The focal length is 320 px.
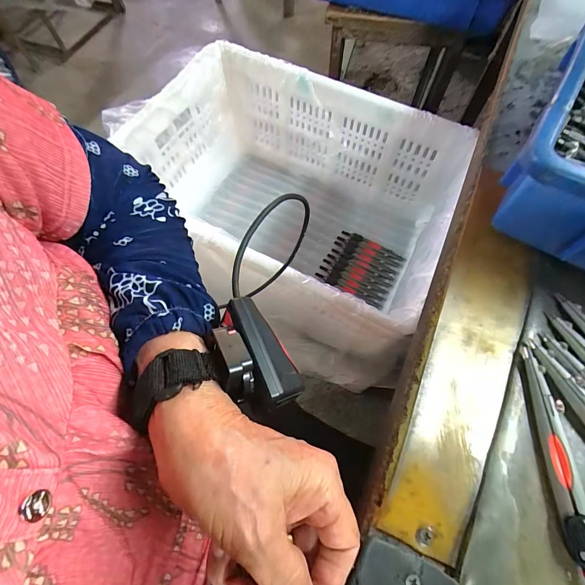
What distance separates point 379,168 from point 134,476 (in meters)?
0.57

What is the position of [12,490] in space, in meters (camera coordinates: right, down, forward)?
(-0.118, 0.083, 0.137)

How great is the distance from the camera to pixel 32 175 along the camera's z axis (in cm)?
17.6

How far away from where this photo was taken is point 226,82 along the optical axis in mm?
579

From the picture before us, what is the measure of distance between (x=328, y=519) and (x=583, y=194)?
228 mm

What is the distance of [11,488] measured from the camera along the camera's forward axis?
137 millimetres

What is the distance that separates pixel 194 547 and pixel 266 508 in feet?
0.48

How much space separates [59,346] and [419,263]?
387 millimetres

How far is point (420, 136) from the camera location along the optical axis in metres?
0.49

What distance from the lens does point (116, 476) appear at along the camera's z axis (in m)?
0.19

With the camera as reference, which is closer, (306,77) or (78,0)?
(306,77)

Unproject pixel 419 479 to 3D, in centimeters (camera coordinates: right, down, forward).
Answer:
(7.3, 10.7, 18.5)

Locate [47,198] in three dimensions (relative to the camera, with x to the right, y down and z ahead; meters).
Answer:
(-0.142, -0.055, 0.188)

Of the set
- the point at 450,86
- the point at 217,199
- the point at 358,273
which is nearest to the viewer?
the point at 358,273

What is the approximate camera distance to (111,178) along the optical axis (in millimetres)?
230

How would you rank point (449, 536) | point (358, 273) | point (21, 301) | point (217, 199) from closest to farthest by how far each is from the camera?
point (21, 301) → point (449, 536) → point (358, 273) → point (217, 199)

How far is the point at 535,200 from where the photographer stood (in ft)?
0.68

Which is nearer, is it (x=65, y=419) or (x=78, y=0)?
(x=65, y=419)

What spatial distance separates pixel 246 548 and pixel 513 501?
148mm

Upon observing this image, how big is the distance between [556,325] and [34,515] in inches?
12.19

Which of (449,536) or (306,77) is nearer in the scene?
(449,536)

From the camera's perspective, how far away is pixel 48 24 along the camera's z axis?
1.28 metres

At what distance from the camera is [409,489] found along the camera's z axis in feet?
0.60
